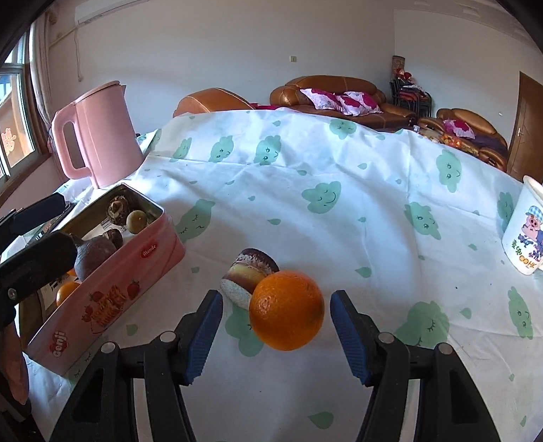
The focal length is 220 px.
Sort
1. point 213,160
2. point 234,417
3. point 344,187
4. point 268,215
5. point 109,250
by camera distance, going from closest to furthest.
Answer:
point 234,417, point 109,250, point 268,215, point 344,187, point 213,160

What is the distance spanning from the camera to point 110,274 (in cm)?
12.9

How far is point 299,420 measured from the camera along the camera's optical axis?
8.2cm

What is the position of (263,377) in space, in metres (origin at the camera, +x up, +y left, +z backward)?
(-0.093, 0.005, -0.106)

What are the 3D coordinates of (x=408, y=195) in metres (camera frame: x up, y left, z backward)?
(0.037, -0.181, -0.245)

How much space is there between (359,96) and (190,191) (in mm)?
2994

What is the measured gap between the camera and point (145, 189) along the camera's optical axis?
29.6 centimetres

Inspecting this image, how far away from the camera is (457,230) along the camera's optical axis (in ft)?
0.608

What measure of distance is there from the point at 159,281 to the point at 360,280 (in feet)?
0.561

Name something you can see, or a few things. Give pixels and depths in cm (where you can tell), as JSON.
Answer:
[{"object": "round chocolate-coated cake", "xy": [246, 276], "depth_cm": 13.3}, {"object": "orange", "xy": [287, 310], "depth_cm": 10.3}, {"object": "pink tin", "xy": [107, 292], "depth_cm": 12.8}, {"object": "white cartoon mug", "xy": [532, 235]}]

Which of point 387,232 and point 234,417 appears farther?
point 387,232

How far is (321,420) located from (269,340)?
6.0 centimetres

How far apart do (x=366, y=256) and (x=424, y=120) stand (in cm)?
347.2

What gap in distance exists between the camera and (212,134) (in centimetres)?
38.3

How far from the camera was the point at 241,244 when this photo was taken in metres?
0.197

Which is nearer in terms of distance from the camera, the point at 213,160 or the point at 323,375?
the point at 323,375

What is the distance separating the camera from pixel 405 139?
0.258 metres

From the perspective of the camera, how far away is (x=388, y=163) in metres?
0.263
